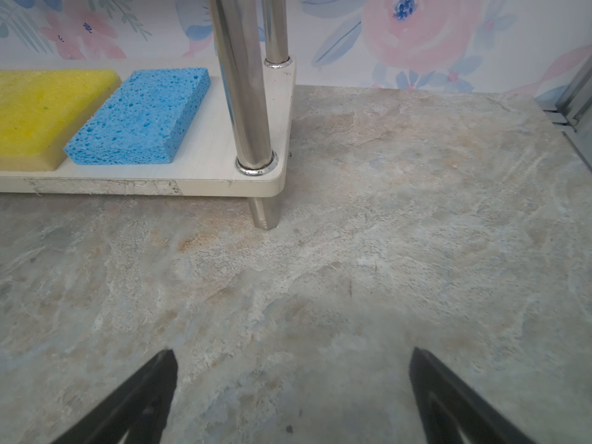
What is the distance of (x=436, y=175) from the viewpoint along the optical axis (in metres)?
0.26

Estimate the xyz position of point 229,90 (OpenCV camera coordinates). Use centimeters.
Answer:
(-3.7, -6.7, 13.5)

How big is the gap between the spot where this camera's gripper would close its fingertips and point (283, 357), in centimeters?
8.1

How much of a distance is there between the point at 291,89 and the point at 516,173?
245 millimetres

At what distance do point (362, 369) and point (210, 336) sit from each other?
10.6 cm

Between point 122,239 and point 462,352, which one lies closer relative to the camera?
point 462,352

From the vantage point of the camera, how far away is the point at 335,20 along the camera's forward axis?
0.34 meters

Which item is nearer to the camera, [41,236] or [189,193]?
[189,193]

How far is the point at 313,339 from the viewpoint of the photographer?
173mm

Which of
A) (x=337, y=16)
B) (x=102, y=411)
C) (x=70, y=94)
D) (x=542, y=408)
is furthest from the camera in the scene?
(x=337, y=16)

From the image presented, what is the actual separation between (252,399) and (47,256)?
0.713ft

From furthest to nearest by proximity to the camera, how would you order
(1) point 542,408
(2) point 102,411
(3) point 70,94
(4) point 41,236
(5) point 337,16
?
(5) point 337,16 → (4) point 41,236 → (3) point 70,94 → (1) point 542,408 → (2) point 102,411

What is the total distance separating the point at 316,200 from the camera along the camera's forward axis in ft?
0.81

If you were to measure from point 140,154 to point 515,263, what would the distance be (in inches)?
11.69

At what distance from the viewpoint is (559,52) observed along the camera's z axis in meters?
0.33

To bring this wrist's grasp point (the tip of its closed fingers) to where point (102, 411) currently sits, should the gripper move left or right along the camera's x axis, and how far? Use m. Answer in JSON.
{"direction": "left", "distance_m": 0.049}

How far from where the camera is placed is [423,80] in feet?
1.25

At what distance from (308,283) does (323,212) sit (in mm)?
70

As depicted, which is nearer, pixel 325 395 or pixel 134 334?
pixel 325 395

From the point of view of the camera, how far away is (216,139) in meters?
0.20

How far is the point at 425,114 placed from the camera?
1.077 feet

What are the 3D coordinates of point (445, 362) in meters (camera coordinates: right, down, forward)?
(0.097, 0.085, 0.163)

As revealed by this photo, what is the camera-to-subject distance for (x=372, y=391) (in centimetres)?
15.5

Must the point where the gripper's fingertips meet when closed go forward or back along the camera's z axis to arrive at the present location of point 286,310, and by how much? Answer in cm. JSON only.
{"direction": "forward", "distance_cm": 9.1}

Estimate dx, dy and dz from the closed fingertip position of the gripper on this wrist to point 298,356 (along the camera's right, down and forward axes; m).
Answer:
(0.004, 0.034, 0.073)

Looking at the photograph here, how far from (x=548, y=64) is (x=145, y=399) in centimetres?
52.7

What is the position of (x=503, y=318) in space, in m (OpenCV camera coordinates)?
(0.147, 0.064, 0.178)
